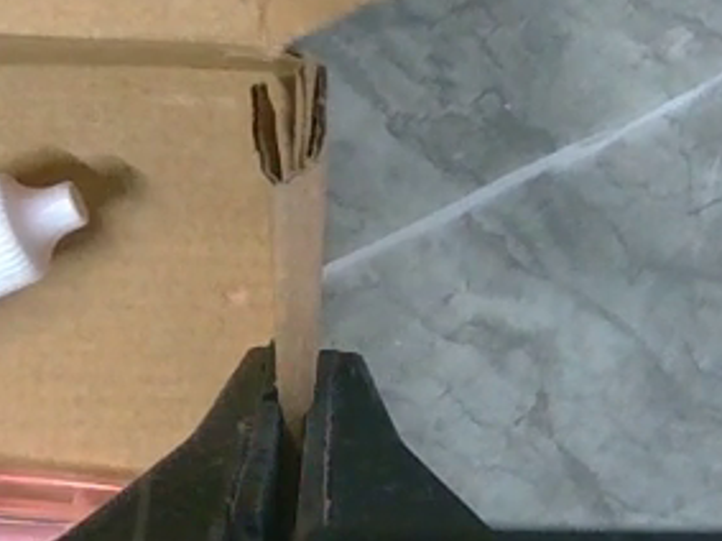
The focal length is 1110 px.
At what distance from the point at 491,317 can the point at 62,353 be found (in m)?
0.066

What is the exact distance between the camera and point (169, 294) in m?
0.166

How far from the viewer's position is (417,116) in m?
0.165

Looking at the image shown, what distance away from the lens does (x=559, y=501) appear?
187mm

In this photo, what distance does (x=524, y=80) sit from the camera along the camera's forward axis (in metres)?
0.164

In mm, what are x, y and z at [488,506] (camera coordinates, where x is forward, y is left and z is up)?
(186, -21, -39)

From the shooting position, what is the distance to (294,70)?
15.5 centimetres

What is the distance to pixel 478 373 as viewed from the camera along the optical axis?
0.178m

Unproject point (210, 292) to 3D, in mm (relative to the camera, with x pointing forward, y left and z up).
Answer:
(166, 23, -3)

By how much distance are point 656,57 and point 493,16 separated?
0.025 meters

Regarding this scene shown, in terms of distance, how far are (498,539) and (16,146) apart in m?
0.137

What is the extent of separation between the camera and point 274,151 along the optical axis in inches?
6.16

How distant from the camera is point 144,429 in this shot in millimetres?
172

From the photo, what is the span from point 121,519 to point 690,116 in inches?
4.46

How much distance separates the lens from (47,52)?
153mm

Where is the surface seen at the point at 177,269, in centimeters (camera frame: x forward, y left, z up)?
(16.5, 2.7, 0.0)

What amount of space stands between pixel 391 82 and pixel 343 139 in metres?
0.011
